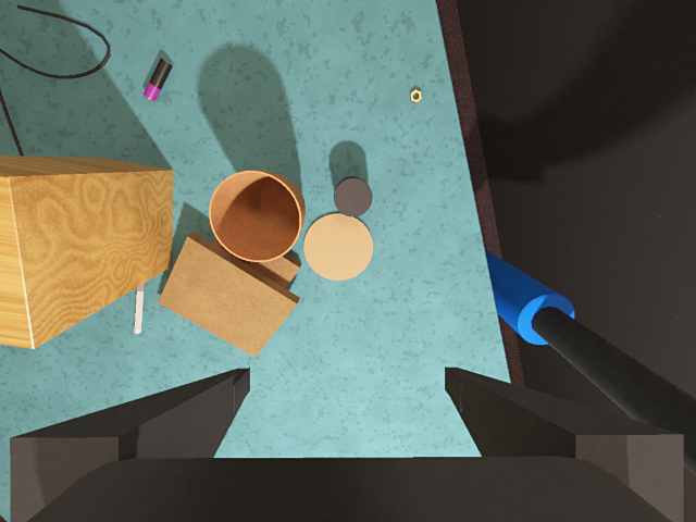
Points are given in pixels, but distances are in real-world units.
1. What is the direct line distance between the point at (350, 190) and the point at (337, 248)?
10 cm.
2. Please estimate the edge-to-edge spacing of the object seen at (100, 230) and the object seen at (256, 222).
11 cm.
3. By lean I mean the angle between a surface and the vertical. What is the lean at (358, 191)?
90 degrees.
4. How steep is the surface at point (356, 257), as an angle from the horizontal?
0 degrees.
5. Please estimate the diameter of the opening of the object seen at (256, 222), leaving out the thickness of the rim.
9 cm.
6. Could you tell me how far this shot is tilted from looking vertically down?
18 degrees.
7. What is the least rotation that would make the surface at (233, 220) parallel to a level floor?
85 degrees.
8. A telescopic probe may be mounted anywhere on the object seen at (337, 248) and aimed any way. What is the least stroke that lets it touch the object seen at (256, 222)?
2 cm.
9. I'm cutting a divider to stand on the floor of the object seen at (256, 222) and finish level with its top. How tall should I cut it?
13 cm.
